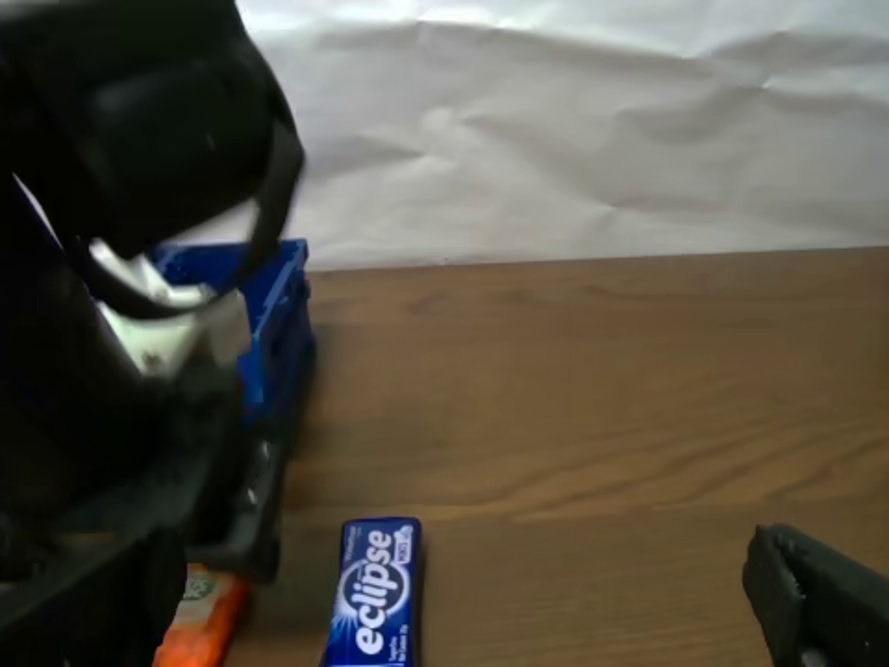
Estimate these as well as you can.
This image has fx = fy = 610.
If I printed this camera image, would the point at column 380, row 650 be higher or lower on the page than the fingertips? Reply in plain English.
In the camera image, the point at column 380, row 650 appears lower than the fingertips.

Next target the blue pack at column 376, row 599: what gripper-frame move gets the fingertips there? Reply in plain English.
For the tool tip to get to the blue pack at column 376, row 599, move it 1.7 inches to the left, 5.8 inches down and 4.0 inches forward.

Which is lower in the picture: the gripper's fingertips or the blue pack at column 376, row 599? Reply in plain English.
In the picture, the blue pack at column 376, row 599 appears lower than the gripper's fingertips.

